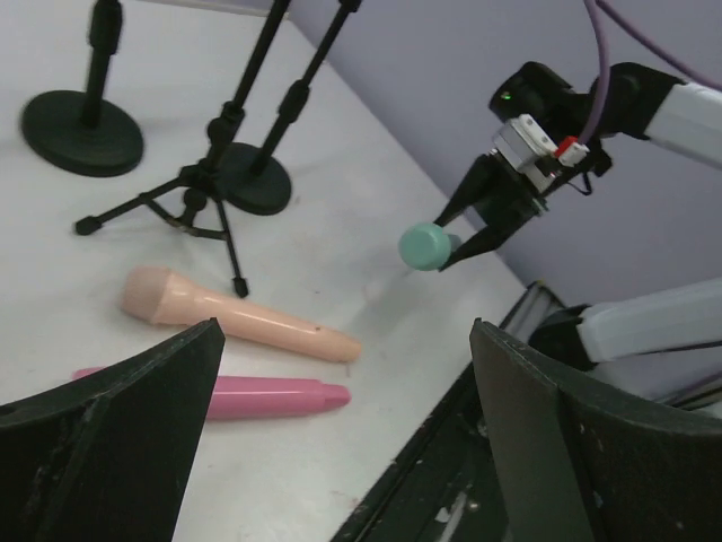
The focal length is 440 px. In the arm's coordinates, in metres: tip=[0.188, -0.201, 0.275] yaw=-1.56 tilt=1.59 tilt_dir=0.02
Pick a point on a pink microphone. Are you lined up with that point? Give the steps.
Pink microphone: at (239, 398)
Going straight down, the gripper lands at: (168, 504)
Gap right in the picture ≈ 0.028 m
Gap up in the picture ≈ 0.077 m
Picture right, in the arm's axes = (cos(yaw), sin(yaw)) = (cos(-1.56), sin(-1.56)) = (0.011, -1.000)
Picture up, in the arm's axes = (-sin(yaw), cos(yaw)) = (1.000, 0.011)
Move = gap right × picture right + gap up × picture up = 0.028 × (0.011, -1.000) + 0.077 × (1.000, 0.011) = (0.077, -0.027) m
Goal = tip + move = (0.188, -0.201) + (0.077, -0.027) = (0.265, -0.228) m
Distance to move = √(0.077² + (-0.027)²) = 0.082 m
Lined up (within 0.02 m)? 0.082 ≥ 0.02, so no
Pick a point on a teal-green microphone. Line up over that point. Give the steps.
Teal-green microphone: at (426, 247)
Going straight down, the gripper lands at: (168, 504)
Gap right in the picture ≈ 0.133 m
Gap up in the picture ≈ 0.192 m
Picture right, in the arm's axes = (cos(yaw), sin(yaw)) = (cos(-1.56), sin(-1.56)) = (0.011, -1.000)
Picture up, in the arm's axes = (-sin(yaw), cos(yaw)) = (1.000, 0.011)
Move = gap right × picture right + gap up × picture up = 0.133 × (0.011, -1.000) + 0.192 × (1.000, 0.011) = (0.193, -0.131) m
Goal = tip + move = (0.188, -0.201) + (0.193, -0.131) = (0.381, -0.332) m
Distance to move = √(0.193² + (-0.131)²) = 0.233 m
Lined up before the move (within 0.02 m)? 0.233 ≥ 0.02, so no
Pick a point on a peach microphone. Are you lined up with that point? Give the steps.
Peach microphone: at (159, 296)
Going straight down, the gripper lands at: (168, 504)
Gap right in the picture ≈ -0.055 m
Gap up in the picture ≈ 0.140 m
Picture right, in the arm's axes = (cos(yaw), sin(yaw)) = (cos(-1.56), sin(-1.56)) = (0.011, -1.000)
Picture up, in the arm's axes = (-sin(yaw), cos(yaw)) = (1.000, 0.011)
Move = gap right × picture right + gap up × picture up = -0.055 × (0.011, -1.000) + 0.140 × (1.000, 0.011) = (0.139, 0.057) m
Goal = tip + move = (0.188, -0.201) + (0.139, 0.057) = (0.327, -0.144) m
Distance to move = √(0.139² + 0.057²) = 0.150 m
Lined up (within 0.02 m)? 0.150 ≥ 0.02, so no
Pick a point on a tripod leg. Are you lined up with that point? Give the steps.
Tripod leg: at (239, 282)
Going straight down, the gripper lands at: (168, 504)
Gap right in the picture ≈ 0.010 m
Gap up in the picture ≈ 0.201 m
Picture right, in the arm's axes = (cos(yaw), sin(yaw)) = (cos(-1.56), sin(-1.56)) = (0.011, -1.000)
Picture up, in the arm's axes = (-sin(yaw), cos(yaw)) = (1.000, 0.011)
Move = gap right × picture right + gap up × picture up = 0.010 × (0.011, -1.000) + 0.201 × (1.000, 0.011) = (0.201, -0.008) m
Goal = tip + move = (0.188, -0.201) + (0.201, -0.008) = (0.389, -0.209) m
Distance to move = √(0.201² + (-0.008)²) = 0.201 m
Lined up (within 0.02 m)? 0.201 ≥ 0.02, so no
